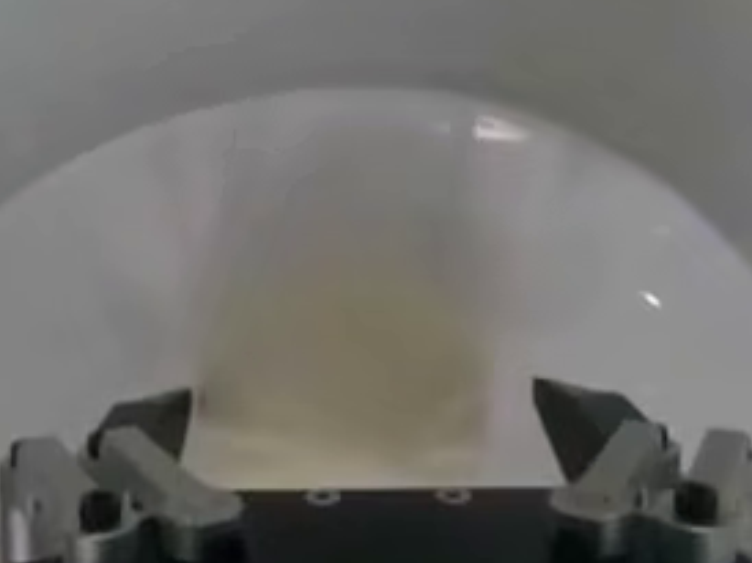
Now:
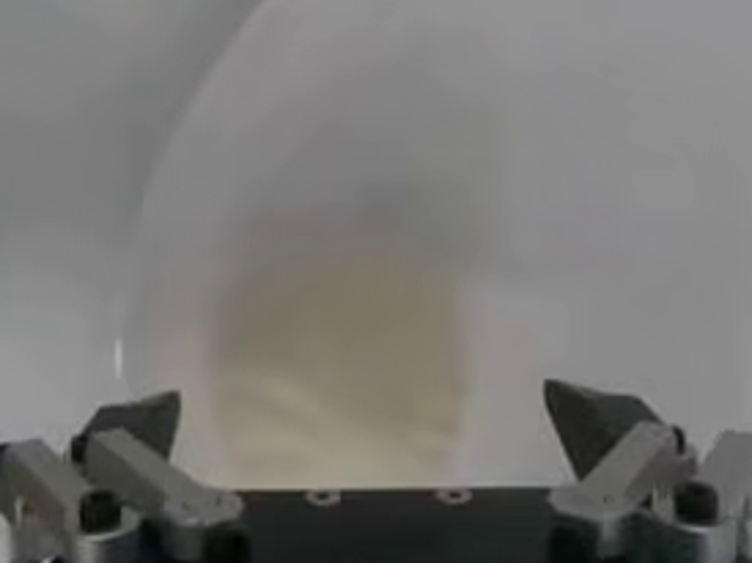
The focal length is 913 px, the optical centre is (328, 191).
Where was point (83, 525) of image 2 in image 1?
on the gripper
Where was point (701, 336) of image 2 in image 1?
out of view
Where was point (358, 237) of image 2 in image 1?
hidden
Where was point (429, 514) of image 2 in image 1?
on the gripper
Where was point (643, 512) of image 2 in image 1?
on the gripper
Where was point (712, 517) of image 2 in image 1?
on the gripper
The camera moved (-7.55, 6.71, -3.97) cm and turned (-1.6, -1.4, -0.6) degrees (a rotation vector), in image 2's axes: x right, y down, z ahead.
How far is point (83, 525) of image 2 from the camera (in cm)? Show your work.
Same point in image 1: it moves with the camera, so can't triangulate
Depth by eye ≈ 14.5 cm
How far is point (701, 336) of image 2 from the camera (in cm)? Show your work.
Same point in image 1: out of view, so can't triangulate
Depth by eye ≈ 31.5 cm
